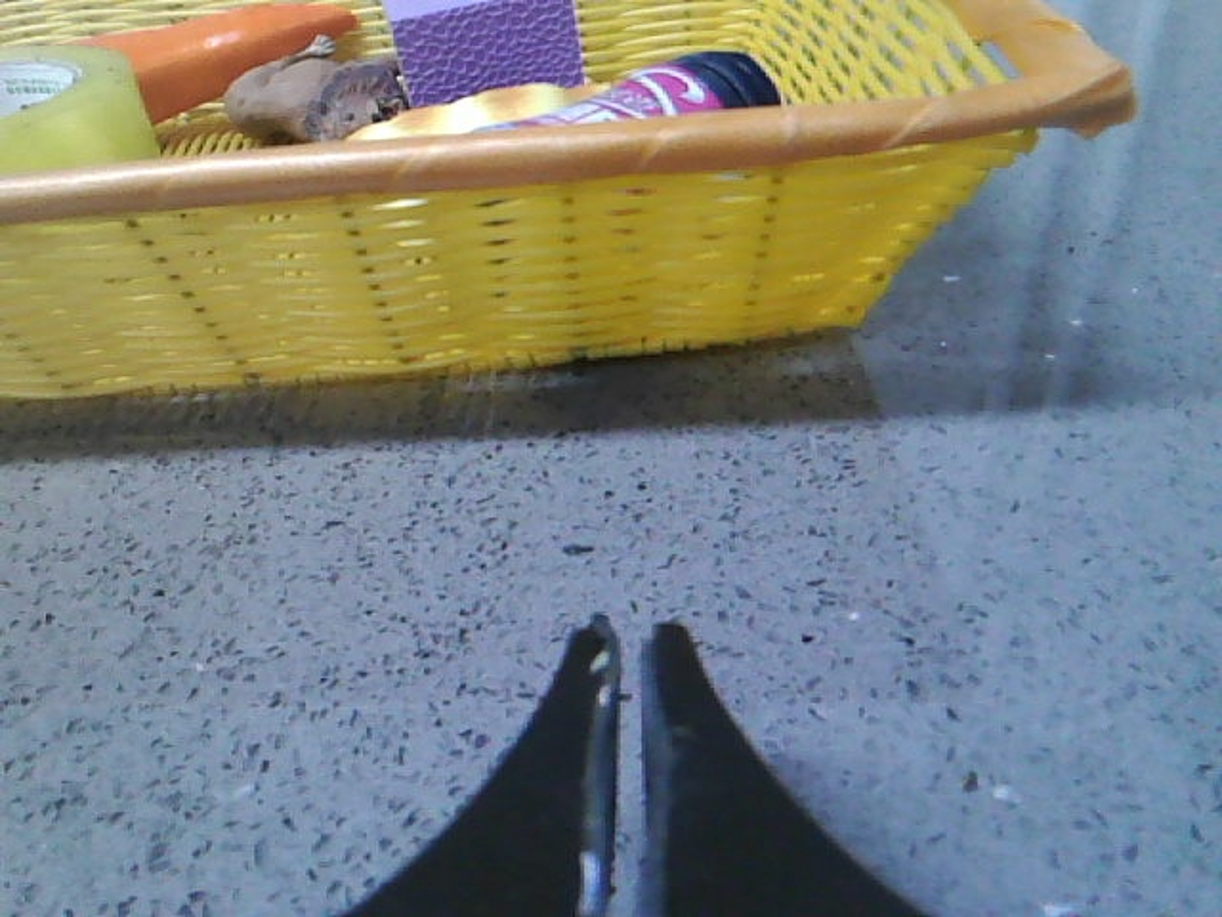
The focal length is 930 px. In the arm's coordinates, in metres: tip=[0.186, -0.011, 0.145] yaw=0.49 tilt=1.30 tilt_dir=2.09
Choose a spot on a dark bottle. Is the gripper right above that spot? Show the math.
Dark bottle: at (669, 86)
Going straight down, the gripper lands at: (651, 861)
Offset right in the picture ≈ 0.018 m
Offset up in the picture ≈ 0.164 m
Picture right, in the arm's axes = (cos(yaw), sin(yaw)) = (cos(0.49), sin(0.49)) = (0.882, 0.471)
Picture up, in the arm's axes = (-sin(yaw), cos(yaw)) = (-0.471, 0.882)
Move = offset right · picture right + offset up · picture up = 0.018 · (0.882, 0.471) + 0.164 · (-0.471, 0.882) = (-0.061, 0.153) m
New position = tip + move = (0.186, -0.011) + (-0.061, 0.153) = (0.125, 0.142) m
Length of the move = √((-0.061)² + 0.153²) = 0.165 m
Lined up (within 0.02 m)? 0.165 ≥ 0.02, so no
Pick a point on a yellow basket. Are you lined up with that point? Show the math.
Yellow basket: at (480, 270)
Going straight down, the gripper lands at: (651, 861)
Offset right in the picture ≈ -0.026 m
Offset up in the picture ≈ 0.101 m
Picture right, in the arm's axes = (cos(yaw), sin(yaw)) = (cos(0.49), sin(0.49)) = (0.882, 0.471)
Picture up, in the arm's axes = (-sin(yaw), cos(yaw)) = (-0.471, 0.882)
Move = offset right · picture right + offset up · picture up = -0.026 · (0.882, 0.471) + 0.101 · (-0.471, 0.882) = (-0.071, 0.077) m
New position = tip + move = (0.186, -0.011) + (-0.071, 0.077) = (0.115, 0.066) m
Length of the move = √((-0.071)² + 0.077²) = 0.105 m
Lined up (within 0.02 m)? 0.105 ≥ 0.02, so no
